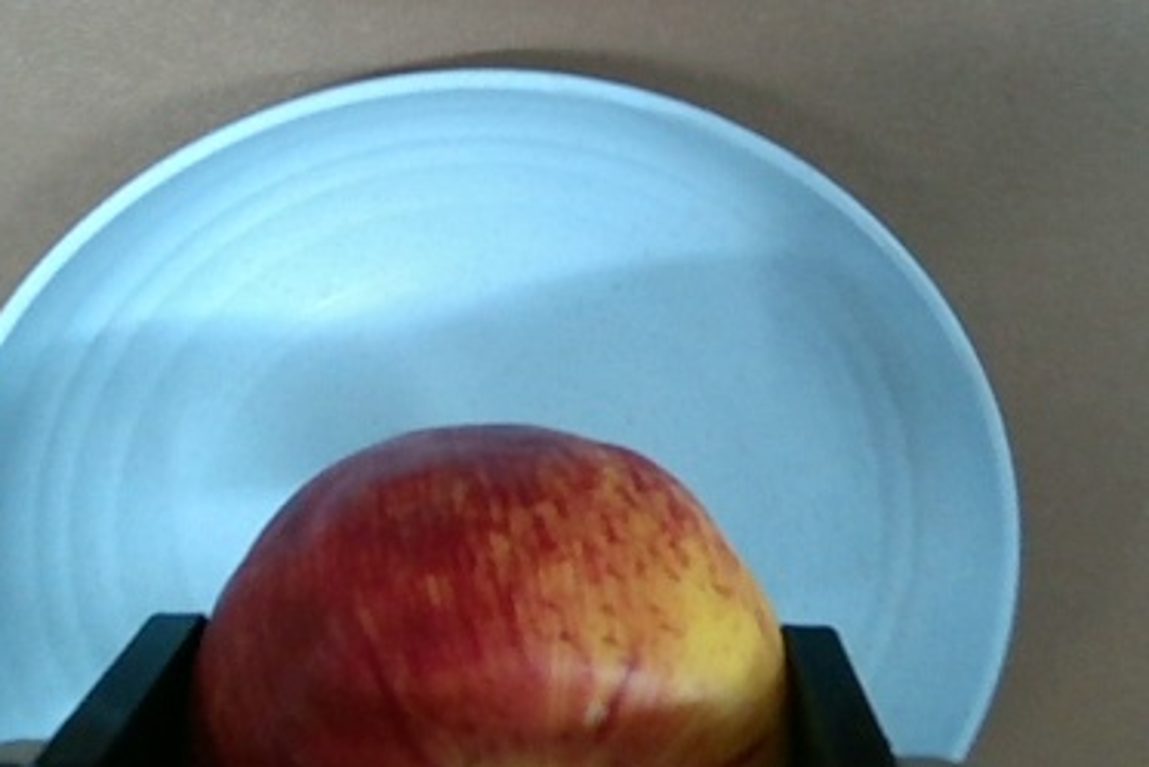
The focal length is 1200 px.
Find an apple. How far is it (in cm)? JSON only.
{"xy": [485, 740], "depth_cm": 11.7}
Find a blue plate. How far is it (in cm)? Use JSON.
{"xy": [423, 247], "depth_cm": 22.1}
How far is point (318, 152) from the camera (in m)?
0.21
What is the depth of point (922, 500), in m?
0.23
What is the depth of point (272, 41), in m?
0.22
